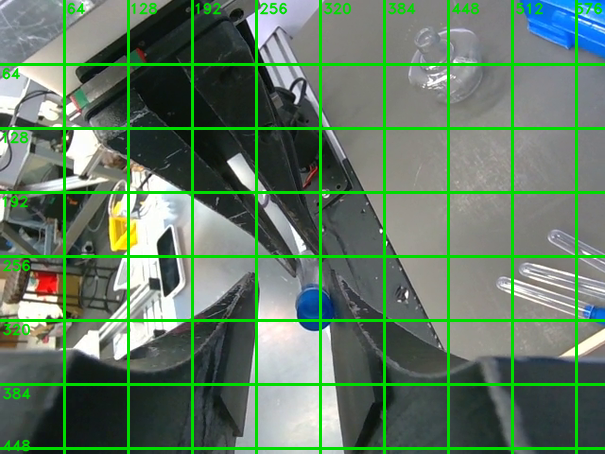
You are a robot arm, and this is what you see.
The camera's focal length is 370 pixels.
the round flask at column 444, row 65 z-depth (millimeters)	389
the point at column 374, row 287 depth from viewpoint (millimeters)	450
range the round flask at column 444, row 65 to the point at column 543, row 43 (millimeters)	100
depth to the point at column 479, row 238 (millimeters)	380
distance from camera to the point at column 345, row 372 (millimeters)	101
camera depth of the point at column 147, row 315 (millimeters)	827
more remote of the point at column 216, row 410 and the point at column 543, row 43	point at column 543, row 43
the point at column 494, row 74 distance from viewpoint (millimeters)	404
